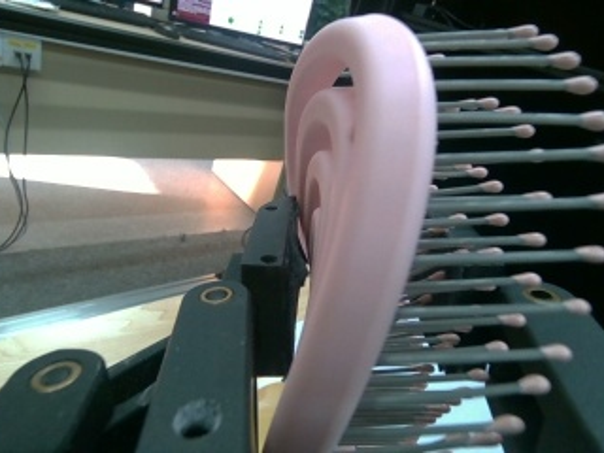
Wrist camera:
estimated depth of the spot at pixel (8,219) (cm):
145.4
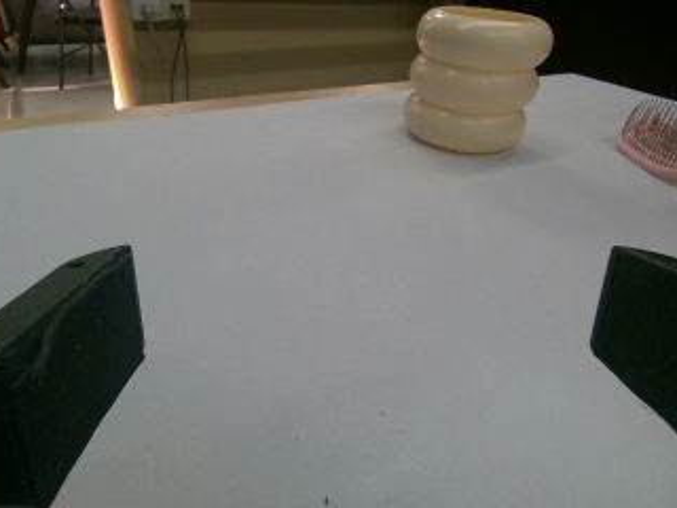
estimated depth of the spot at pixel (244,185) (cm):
30.5
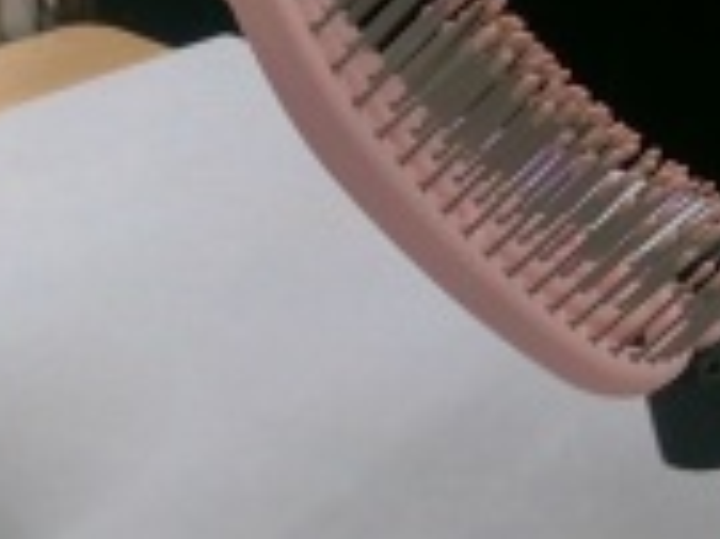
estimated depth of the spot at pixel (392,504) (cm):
32.2
